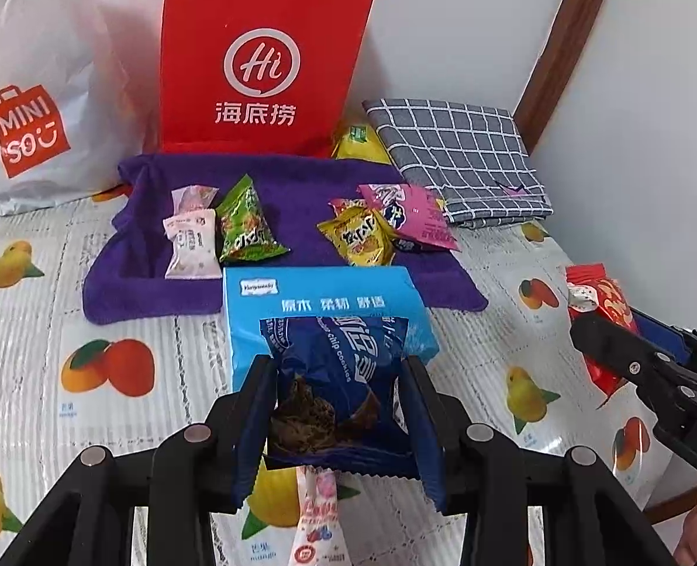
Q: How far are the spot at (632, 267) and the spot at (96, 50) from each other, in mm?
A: Around 859 mm, point to point.
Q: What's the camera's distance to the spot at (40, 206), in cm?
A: Looks like 30.2 cm.
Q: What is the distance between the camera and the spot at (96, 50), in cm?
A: Looks like 23.0 cm.
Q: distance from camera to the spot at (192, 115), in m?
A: Maybe 0.350 m.
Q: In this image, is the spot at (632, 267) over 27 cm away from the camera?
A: yep
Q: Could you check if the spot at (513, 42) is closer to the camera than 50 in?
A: yep
